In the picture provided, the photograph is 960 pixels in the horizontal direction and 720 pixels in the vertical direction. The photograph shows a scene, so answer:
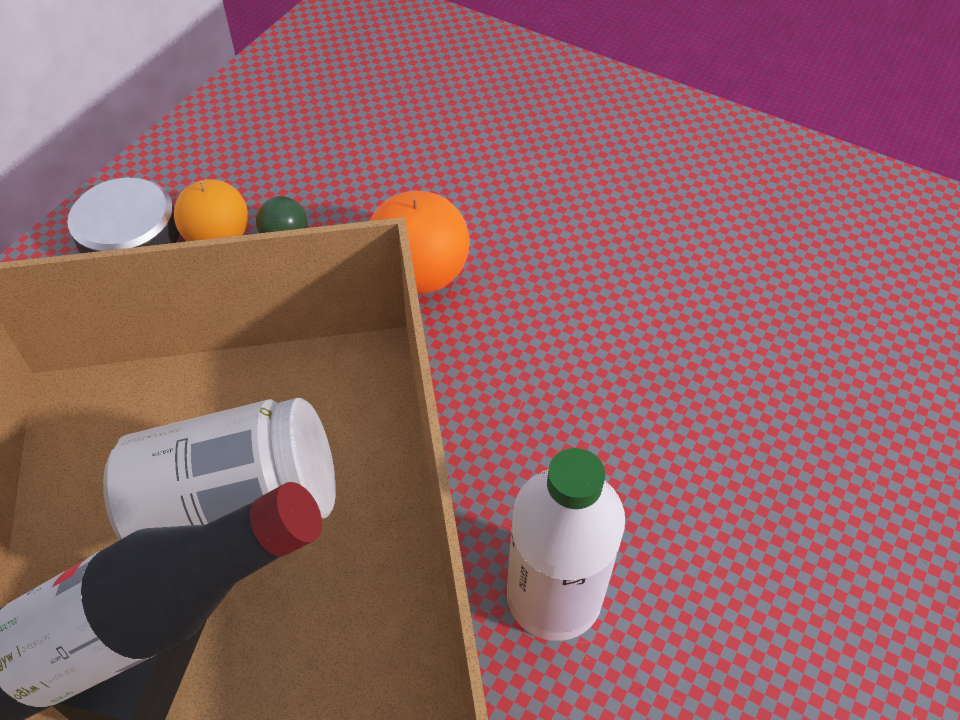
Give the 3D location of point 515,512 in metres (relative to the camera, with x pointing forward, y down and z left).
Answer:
(0.543, 0.087, -0.020)

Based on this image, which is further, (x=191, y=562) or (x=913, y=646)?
(x=913, y=646)

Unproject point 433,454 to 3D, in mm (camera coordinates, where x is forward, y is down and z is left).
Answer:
(573, 57, 28)

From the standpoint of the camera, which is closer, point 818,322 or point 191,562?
point 191,562

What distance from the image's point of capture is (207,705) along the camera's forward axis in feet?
1.933

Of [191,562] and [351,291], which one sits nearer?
[191,562]

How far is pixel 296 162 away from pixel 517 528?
479 millimetres

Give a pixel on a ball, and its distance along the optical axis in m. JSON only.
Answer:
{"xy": [280, 215], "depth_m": 0.785}

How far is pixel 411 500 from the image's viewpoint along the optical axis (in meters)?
0.673

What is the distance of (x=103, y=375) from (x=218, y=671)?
25.9 centimetres

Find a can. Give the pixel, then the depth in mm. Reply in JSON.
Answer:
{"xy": [122, 216], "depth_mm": 789}

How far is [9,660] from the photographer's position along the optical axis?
482 millimetres

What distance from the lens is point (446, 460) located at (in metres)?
0.696

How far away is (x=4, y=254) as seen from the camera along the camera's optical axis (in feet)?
2.659

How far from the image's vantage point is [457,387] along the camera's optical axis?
73.4 cm

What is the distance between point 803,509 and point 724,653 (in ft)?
0.411

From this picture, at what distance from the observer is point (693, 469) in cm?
69.4

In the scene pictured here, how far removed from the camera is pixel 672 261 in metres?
0.812

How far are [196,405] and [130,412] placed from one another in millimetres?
49
